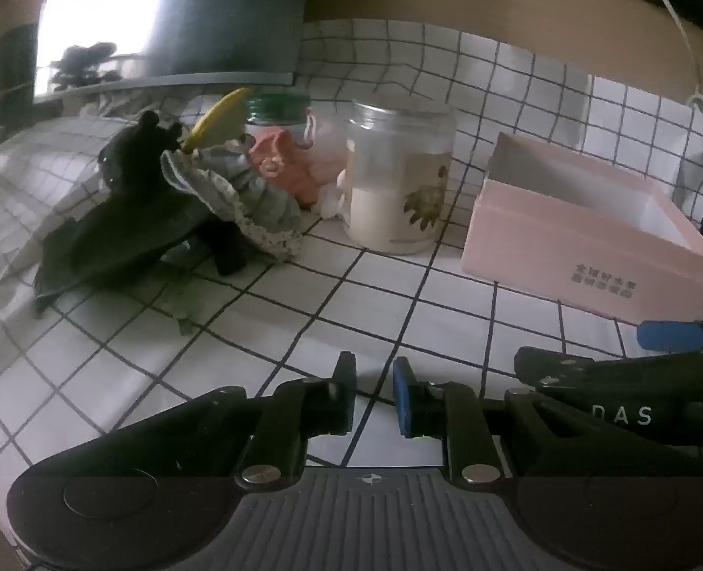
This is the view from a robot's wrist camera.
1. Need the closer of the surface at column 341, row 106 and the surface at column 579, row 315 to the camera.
the surface at column 579, row 315
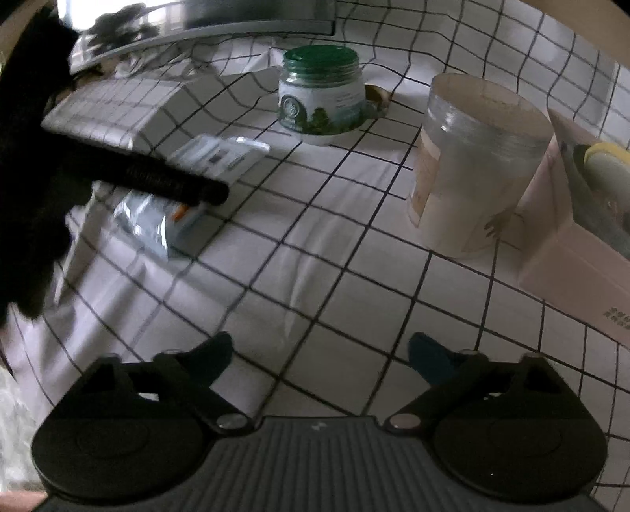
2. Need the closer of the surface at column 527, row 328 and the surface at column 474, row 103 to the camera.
the surface at column 474, row 103
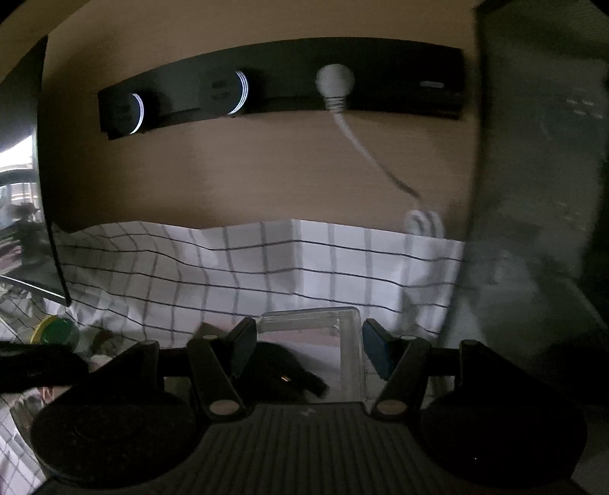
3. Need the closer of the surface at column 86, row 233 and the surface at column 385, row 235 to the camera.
the surface at column 385, row 235
